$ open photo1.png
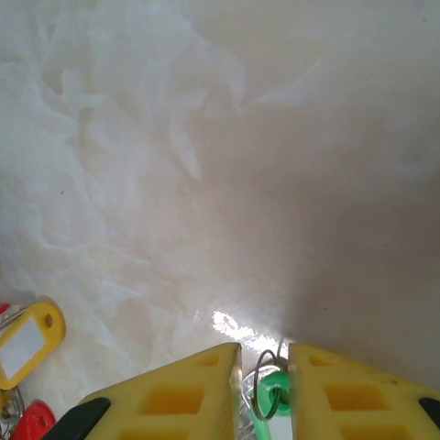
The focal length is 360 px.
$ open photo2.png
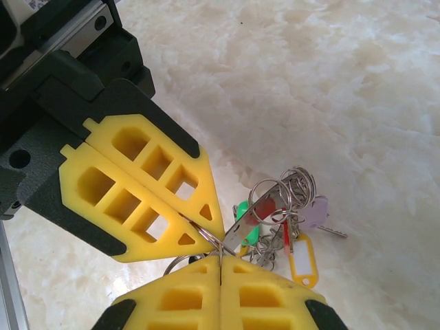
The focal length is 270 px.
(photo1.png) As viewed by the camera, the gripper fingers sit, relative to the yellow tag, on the right.
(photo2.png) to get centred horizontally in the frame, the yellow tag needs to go left.
